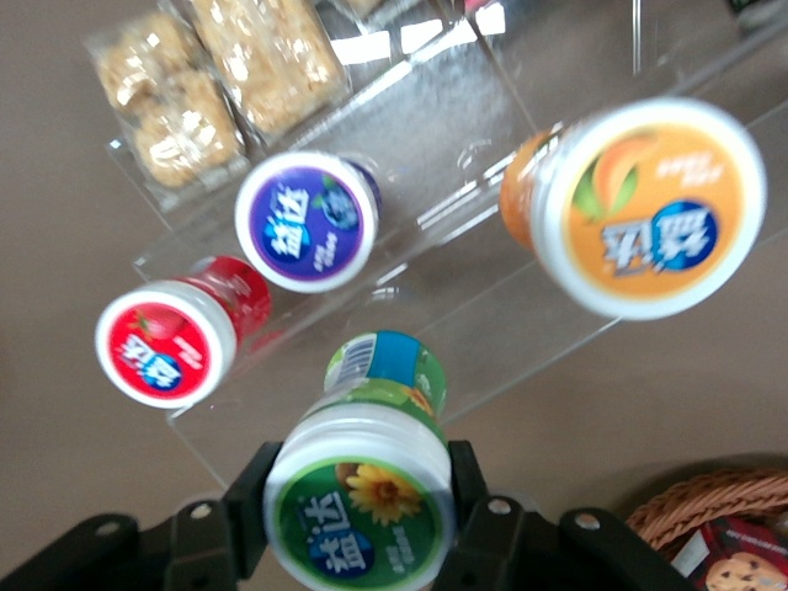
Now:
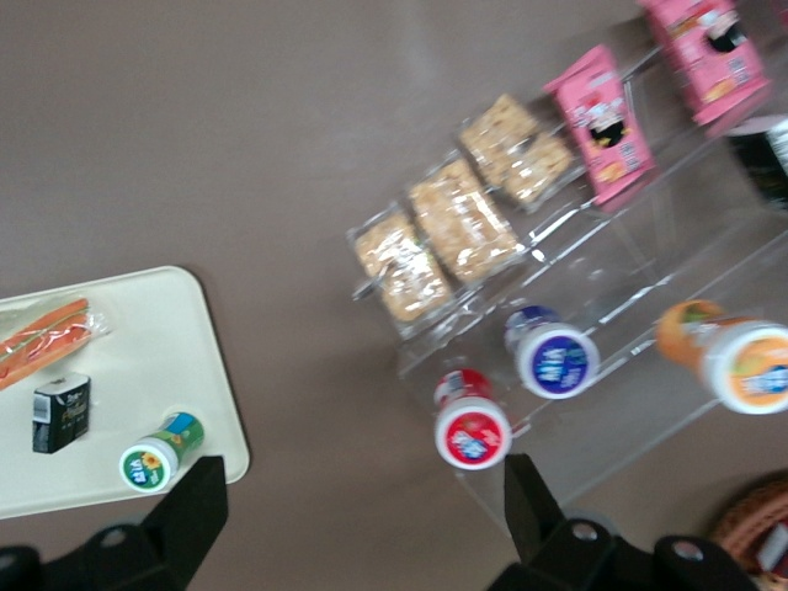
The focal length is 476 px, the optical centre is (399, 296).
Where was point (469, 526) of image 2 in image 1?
hidden
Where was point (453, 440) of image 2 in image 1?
[126, 351]
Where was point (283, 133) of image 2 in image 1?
out of view
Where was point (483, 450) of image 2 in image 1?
[176, 373]
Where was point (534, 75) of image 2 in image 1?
out of view
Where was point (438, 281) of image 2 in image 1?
[220, 126]
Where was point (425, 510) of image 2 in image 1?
[234, 474]
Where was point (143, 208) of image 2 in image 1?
out of view
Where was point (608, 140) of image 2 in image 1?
out of view
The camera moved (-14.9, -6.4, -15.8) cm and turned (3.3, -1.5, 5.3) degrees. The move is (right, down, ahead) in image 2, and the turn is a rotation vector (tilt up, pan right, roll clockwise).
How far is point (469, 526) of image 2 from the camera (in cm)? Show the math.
In image 1: hidden, so can't triangulate
Depth ~ 56.9 cm
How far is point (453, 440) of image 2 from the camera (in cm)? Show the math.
In image 1: (126, 351)
Lens distortion: small
Without the rotation = (126, 351) rotated by (-3.3, 1.5, -5.3) degrees = (147, 402)
Parallax in x = 147 - 453 = -306 px
Pixels from centre = 147 - 399 = -252 px
Depth = (focal length * move right - pixels from centre * move ahead) / parallax = (476 * (-14.9) - (-252) * (-15.8)) / (-306) = (-7092.4 - 3981.6) / (-306) = -11074 / (-306) = 36.2 cm
